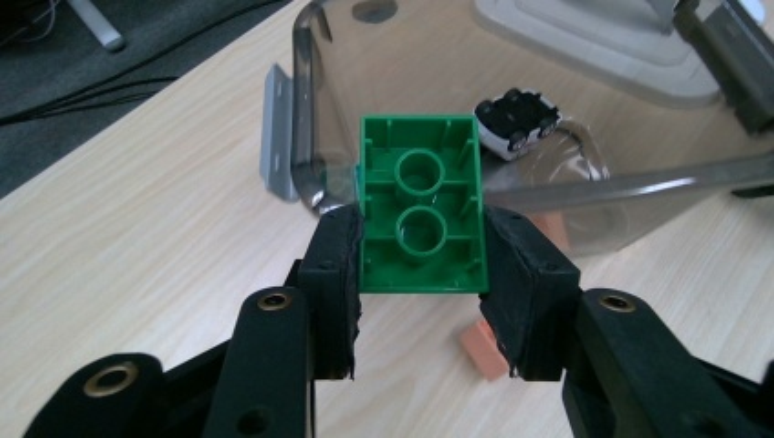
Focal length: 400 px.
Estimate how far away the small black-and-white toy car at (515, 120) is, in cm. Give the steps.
Actual size ≈ 4.2 cm
Opposite edges: (498, 99), (534, 143)
Apparent size = √((534 − 498)² + (143 − 99)²) = 57 px
Depth = focal length × actual size ÷ apparent size = 400 × 4.2 ÷ 57 = 29.5 cm
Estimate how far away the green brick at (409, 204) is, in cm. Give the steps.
Actual size ≈ 3.3 cm
Opposite edges: (360, 204), (482, 204)
Apparent size = 482 − 360 = 122 px
Depth = focal length × actual size ÷ apparent size = 400 × 3.3 ÷ 122 = 10.8 cm
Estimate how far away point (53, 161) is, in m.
1.184
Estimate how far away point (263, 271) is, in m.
0.296
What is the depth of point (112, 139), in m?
0.369
